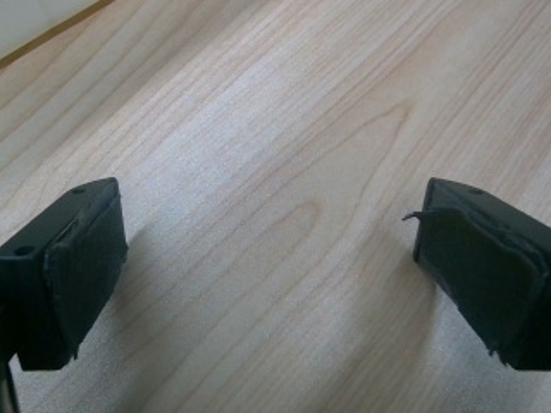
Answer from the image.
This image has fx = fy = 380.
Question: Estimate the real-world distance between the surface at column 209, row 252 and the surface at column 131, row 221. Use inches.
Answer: 0.9

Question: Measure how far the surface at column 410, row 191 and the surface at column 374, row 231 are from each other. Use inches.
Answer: 0.7

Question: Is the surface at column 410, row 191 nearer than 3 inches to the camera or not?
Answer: nope

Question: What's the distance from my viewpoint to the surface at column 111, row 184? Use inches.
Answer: 3.3

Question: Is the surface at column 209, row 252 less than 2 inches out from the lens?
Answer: nope

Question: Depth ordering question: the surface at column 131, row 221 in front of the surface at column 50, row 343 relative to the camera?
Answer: nope

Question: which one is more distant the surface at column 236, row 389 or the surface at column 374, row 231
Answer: surface at column 374, row 231

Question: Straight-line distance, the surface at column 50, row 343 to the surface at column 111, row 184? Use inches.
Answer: 1.4

